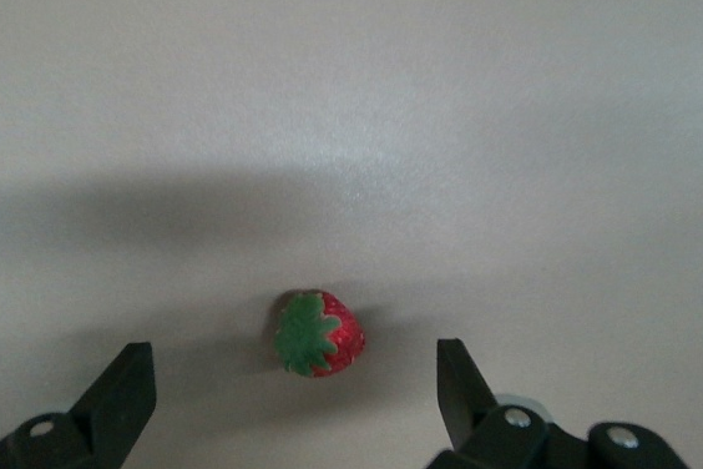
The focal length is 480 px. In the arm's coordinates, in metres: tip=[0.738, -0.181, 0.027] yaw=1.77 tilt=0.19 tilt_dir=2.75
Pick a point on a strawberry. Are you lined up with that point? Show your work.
Strawberry: pixel (318, 336)
Going straight down, the gripper lands at: (294, 338)
Gap right in the picture ≈ 0.008 m
Gap up in the picture ≈ 0.000 m
Picture right, in the arm's axes = (cos(yaw), sin(yaw)) = (cos(1.77), sin(1.77)) = (-0.198, 0.980)
Picture up, in the arm's axes = (-sin(yaw), cos(yaw)) = (-0.980, -0.198)
Move = gap right · picture right + gap up · picture up = 0.008 · (-0.198, 0.980) + 0.000 · (-0.980, -0.198) = (-0.002, 0.008) m
New position = tip + move = (0.738, -0.181) + (-0.002, 0.008) = (0.736, -0.173) m
Distance to move = √((-0.002)² + 0.008²) = 0.008 m
Lined up (within 0.02 m)? 0.008 < 0.02, so yes
